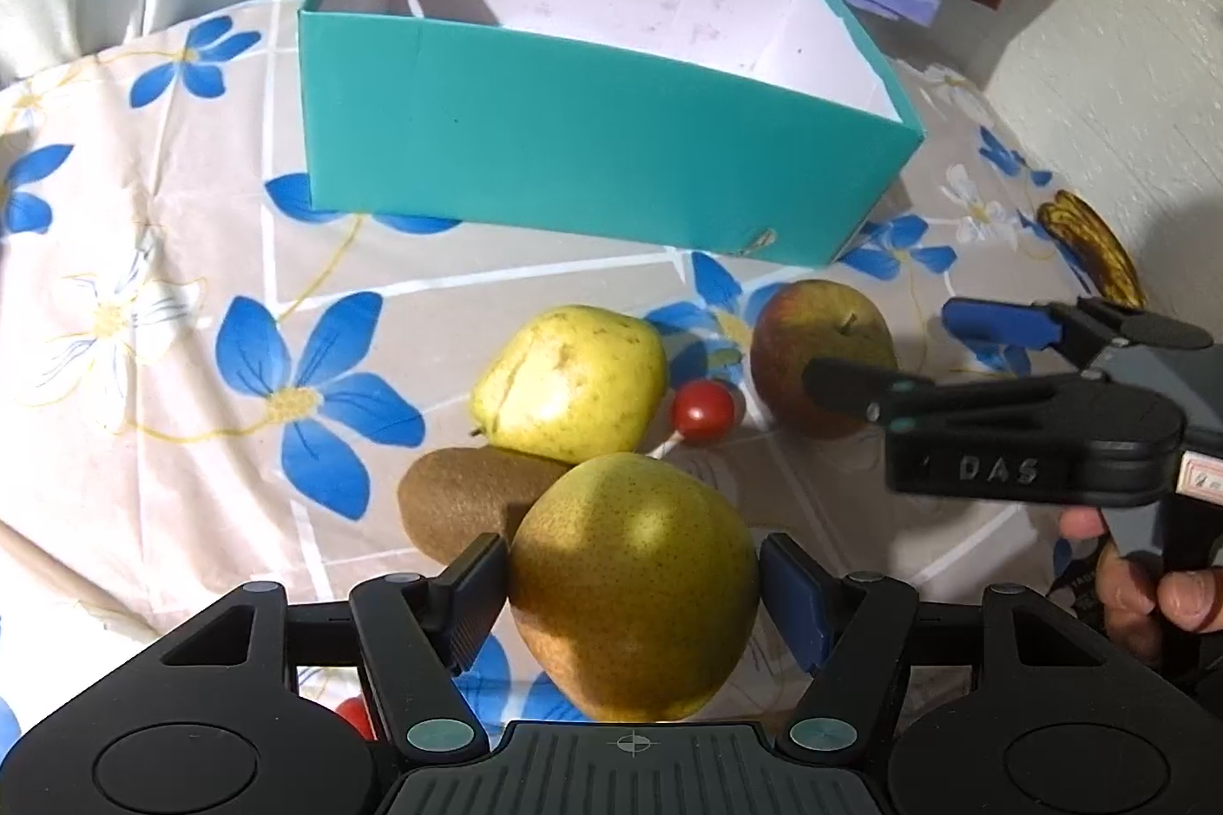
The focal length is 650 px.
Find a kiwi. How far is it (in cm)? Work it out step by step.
Pixel: (457, 496)
Edge pixels: (402, 521), (560, 462)
Size in pixels = sqrt((560 - 402)^2 + (521 - 462)^2) = 169 px
True size ≈ 5.6 cm
Depth = focal length * true size / size in pixels = 650 * 5.6 / 169 = 21.5 cm
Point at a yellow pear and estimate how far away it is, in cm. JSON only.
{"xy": [631, 567], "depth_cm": 11.7}
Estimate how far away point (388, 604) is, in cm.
8.8
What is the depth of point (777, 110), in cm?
25.7
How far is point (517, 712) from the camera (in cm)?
20.2
